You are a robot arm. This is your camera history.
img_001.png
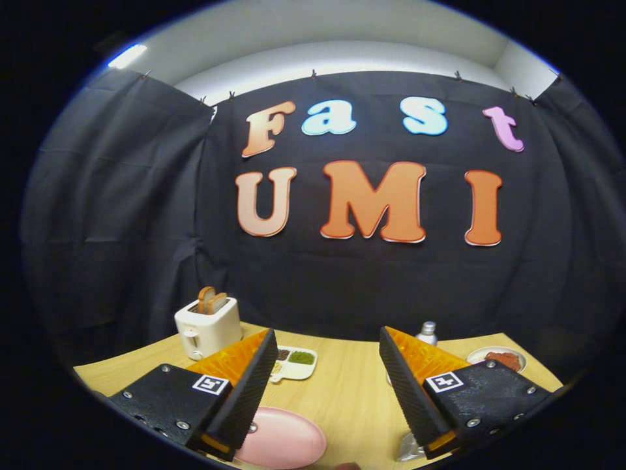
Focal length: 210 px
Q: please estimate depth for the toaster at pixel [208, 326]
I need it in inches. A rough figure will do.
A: 16 inches
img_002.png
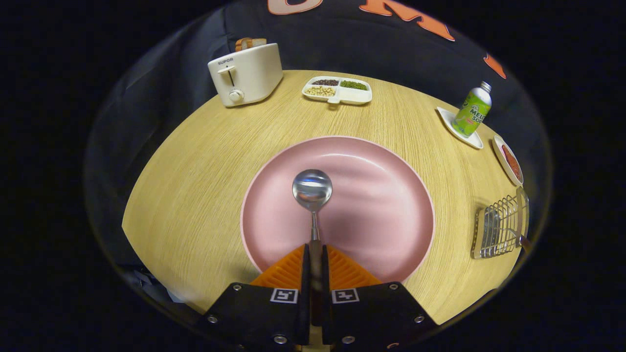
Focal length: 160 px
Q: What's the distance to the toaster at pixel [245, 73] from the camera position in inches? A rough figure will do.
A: 9 inches
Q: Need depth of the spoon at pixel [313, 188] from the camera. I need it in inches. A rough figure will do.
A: 7 inches
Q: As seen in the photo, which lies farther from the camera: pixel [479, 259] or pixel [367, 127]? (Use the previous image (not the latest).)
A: Pixel [367, 127]
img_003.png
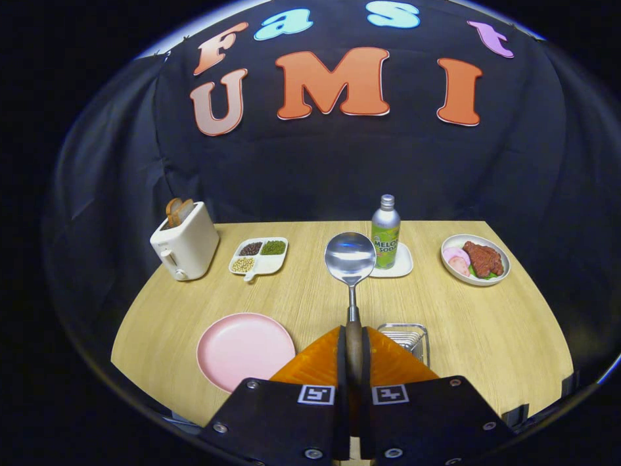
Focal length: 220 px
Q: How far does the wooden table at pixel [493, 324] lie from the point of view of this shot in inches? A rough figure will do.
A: 11 inches
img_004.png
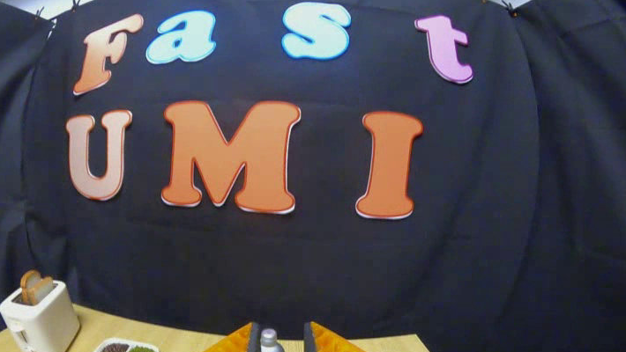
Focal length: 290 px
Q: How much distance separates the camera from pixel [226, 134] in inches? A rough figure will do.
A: 28 inches
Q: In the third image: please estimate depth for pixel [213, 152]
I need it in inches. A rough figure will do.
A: 31 inches
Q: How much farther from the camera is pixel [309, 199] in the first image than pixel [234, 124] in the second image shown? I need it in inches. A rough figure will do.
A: 21 inches
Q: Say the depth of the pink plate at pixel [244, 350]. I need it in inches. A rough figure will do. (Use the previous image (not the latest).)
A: 13 inches
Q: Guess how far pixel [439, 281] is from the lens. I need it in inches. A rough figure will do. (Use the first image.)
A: 24 inches
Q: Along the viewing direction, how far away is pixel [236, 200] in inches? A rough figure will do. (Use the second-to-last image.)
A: 37 inches
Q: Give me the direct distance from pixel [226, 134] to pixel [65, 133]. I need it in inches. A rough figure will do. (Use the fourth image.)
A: 25 inches
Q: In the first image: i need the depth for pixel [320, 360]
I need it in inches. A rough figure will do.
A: 20 inches
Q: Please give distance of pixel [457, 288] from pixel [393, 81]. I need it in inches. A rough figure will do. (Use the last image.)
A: 27 inches
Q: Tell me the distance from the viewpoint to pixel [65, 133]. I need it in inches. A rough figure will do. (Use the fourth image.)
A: 28 inches
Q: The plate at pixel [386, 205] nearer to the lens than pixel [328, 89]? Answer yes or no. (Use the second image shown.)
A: Yes
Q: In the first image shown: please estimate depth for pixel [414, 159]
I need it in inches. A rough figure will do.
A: 25 inches
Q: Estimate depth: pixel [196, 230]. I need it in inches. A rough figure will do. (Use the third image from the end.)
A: 6 inches
